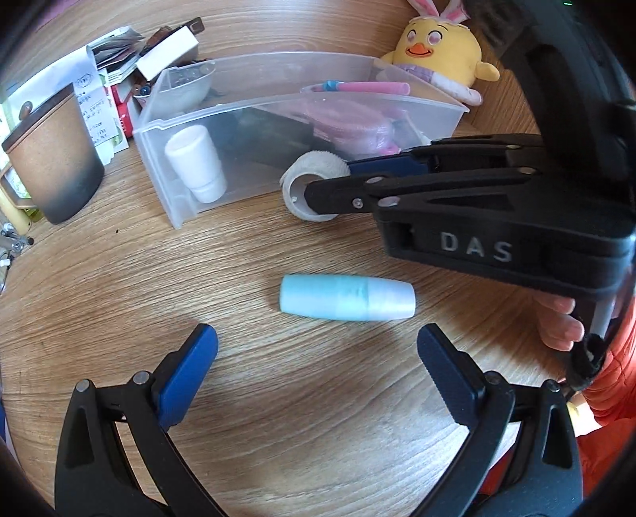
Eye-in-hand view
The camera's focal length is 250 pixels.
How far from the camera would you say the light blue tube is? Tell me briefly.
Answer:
Estimated at 11.9 cm.
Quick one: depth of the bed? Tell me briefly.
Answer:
I don't see a bed.
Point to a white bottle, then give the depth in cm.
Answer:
(196, 163), 11.8 cm
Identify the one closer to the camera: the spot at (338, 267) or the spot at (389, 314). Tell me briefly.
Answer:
That's the spot at (389, 314).
